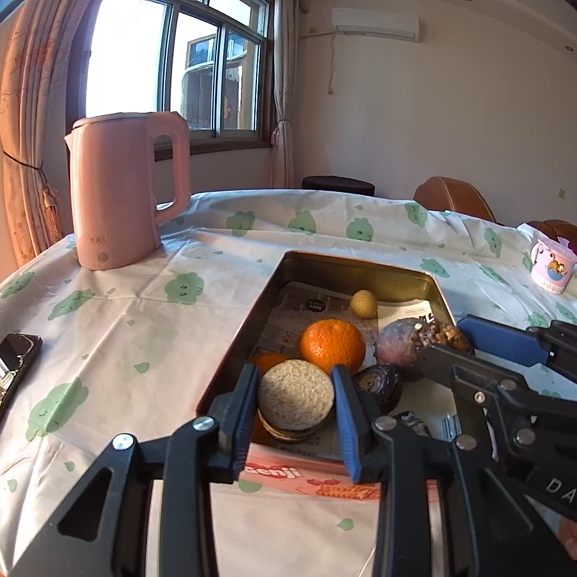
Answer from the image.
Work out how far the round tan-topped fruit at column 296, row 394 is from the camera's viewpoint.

10.4 centimetres

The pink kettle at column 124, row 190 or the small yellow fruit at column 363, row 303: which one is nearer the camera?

the small yellow fruit

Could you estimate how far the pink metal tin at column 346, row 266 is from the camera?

25.7 centimetres

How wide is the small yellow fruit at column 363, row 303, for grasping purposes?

2.6 centimetres

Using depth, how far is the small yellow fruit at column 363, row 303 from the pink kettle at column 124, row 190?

32.2 centimetres

